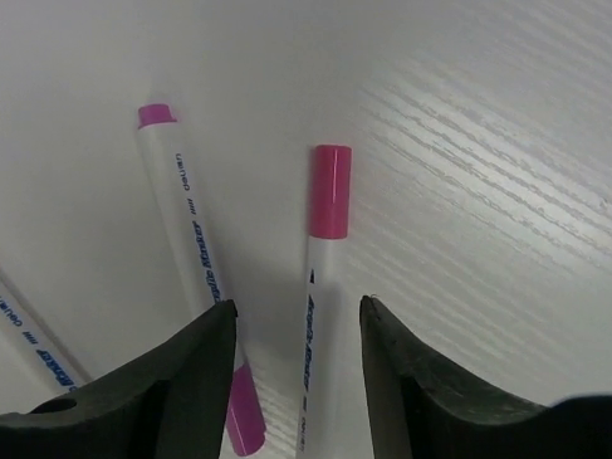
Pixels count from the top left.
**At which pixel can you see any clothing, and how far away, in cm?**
No clothing in view, so I can't say.

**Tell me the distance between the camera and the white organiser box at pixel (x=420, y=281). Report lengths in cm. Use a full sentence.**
I can't tell, because I don't see any white organiser box.

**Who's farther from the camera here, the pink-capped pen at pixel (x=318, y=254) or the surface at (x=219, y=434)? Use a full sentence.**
Between the pink-capped pen at pixel (x=318, y=254) and the surface at (x=219, y=434), the more distant from the lens is the pink-capped pen at pixel (x=318, y=254).

